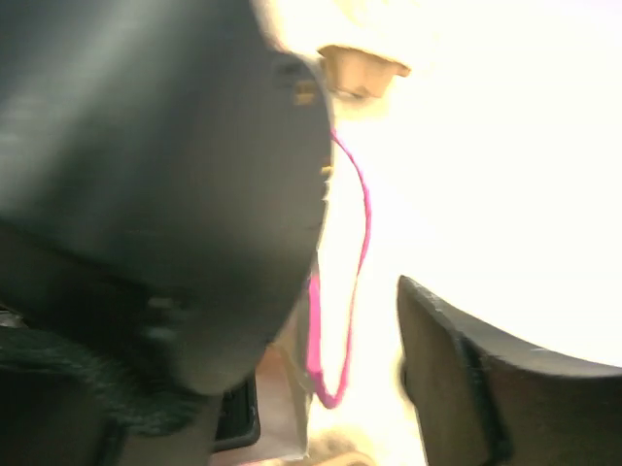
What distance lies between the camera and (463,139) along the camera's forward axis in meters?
0.565

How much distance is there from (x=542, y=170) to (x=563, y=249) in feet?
0.406

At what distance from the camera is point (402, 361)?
473mm

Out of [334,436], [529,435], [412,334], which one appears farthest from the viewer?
[334,436]

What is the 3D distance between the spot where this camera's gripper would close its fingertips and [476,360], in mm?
83

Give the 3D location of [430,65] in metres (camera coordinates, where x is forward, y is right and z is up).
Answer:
(0.568, 0.167, 0.260)

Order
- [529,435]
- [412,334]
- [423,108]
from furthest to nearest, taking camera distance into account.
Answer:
[423,108]
[412,334]
[529,435]

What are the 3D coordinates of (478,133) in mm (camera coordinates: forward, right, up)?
(578, 243, 160)

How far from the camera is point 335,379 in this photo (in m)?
0.441

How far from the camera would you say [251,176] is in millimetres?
58

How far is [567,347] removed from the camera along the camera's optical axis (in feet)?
1.860

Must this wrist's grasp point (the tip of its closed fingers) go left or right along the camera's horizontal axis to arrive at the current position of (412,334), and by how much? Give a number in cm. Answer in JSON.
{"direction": "right", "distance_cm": 3.1}

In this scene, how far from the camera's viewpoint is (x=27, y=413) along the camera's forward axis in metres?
0.047

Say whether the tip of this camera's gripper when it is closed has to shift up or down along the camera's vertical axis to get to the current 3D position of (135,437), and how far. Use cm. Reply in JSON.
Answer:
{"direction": "down", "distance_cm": 1.8}

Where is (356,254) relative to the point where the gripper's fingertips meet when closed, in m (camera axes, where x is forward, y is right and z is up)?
(0.327, 0.048, -0.002)

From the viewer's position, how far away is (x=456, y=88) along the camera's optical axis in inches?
22.77

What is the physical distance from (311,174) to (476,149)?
570mm

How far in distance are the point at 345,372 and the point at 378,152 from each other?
28.3 cm

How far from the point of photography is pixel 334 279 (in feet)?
1.513

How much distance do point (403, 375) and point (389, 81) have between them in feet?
1.182

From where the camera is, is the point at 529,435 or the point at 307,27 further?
the point at 307,27

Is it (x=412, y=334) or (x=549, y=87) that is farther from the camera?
(x=549, y=87)

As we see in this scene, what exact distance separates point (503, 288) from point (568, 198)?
158 mm

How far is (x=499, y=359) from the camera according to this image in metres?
0.069

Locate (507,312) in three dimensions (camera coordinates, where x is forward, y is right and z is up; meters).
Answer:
(0.541, 0.269, -0.104)

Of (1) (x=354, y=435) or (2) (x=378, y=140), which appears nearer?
(1) (x=354, y=435)

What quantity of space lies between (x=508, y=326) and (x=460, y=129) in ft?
0.967
